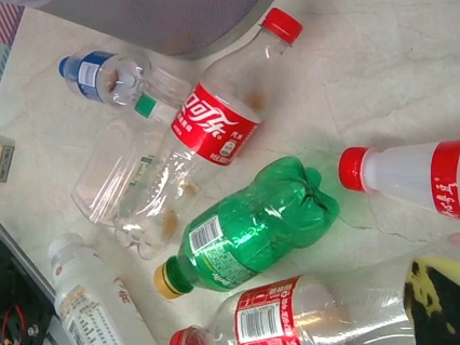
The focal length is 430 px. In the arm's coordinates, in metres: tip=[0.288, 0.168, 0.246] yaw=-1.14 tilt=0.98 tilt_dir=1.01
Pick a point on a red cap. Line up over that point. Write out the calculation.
Red cap: at (280, 23)
Spot straight below the gripper: (425, 263)
Offset right in the image: about -0.065 m
Offset up in the image: about 0.176 m
Image right, in the arm's axes = (cos(yaw), sin(yaw)) = (cos(-1.14), sin(-1.14)) = (0.418, -0.909)
Image up, in the arm's axes = (-sin(yaw), cos(yaw)) = (0.909, 0.418)
Move = offset right * image right + offset up * image up = -0.065 * (0.418, -0.909) + 0.176 * (0.909, 0.418) = (0.133, 0.133) m
New position = tip + move = (0.288, 0.168) + (0.133, 0.133) = (0.421, 0.301) m
Distance to move = sqrt(0.133^2 + 0.133^2) = 0.188 m
Lined up to begin with (within 0.02 m)? 0.188 >= 0.02, so no
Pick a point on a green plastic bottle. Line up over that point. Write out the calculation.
Green plastic bottle: at (280, 214)
Spot straight below the gripper: (425, 263)
Offset right in the image: about -0.070 m
Offset up in the image: about 0.031 m
Image right, in the arm's axes = (cos(yaw), sin(yaw)) = (cos(-1.14), sin(-1.14)) = (0.418, -0.909)
Image up, in the arm's axes = (-sin(yaw), cos(yaw)) = (0.909, 0.418)
Move = offset right * image right + offset up * image up = -0.070 * (0.418, -0.909) + 0.031 * (0.909, 0.418) = (-0.001, 0.077) m
New position = tip + move = (0.288, 0.168) + (-0.001, 0.077) = (0.287, 0.245) m
Distance to move = sqrt((-0.001)^2 + 0.077^2) = 0.077 m
Lined up to begin with (within 0.02 m)? 0.077 >= 0.02, so no
